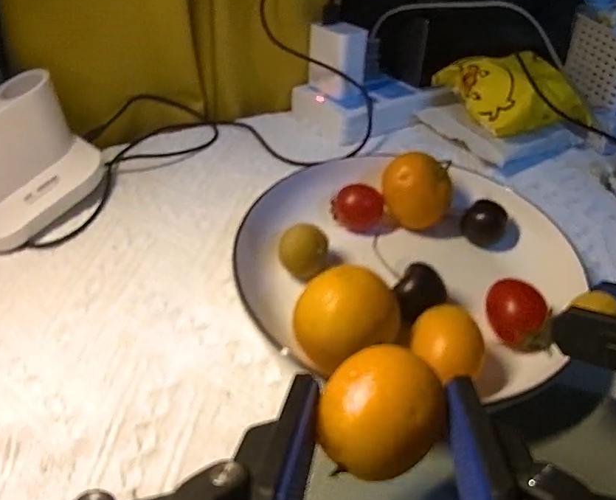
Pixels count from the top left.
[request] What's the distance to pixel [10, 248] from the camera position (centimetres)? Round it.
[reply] 24
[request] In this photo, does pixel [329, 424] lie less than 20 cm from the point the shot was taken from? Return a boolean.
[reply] True
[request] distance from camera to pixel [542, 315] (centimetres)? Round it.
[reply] 18
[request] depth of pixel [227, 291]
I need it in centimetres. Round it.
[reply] 23
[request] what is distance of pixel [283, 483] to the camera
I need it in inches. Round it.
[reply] 3
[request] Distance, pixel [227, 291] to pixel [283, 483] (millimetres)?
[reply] 158
